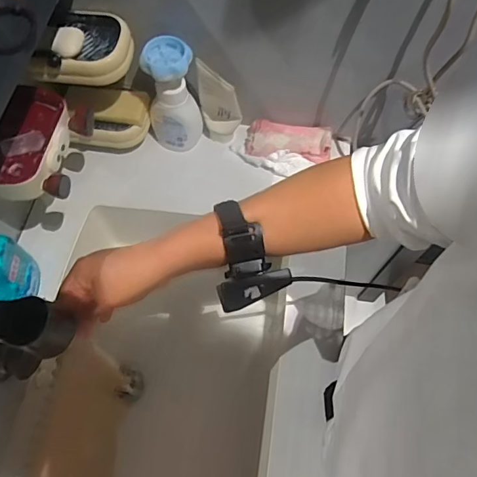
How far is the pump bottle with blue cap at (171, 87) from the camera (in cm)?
66.9
